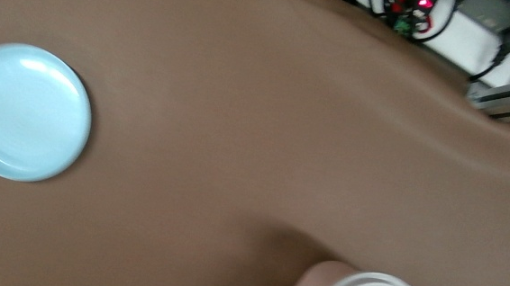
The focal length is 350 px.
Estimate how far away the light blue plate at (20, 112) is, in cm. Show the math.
Actual size ≈ 18.7 cm
Opposite edges: (20, 44), (20, 180)
Size in pixels = 180 - 44 = 136 px
Depth = focal length × actual size / size in pixels = 350 × 18.7 / 136 = 48.1 cm
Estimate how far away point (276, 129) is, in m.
0.52
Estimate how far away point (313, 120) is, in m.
0.52
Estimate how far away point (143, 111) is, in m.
0.51
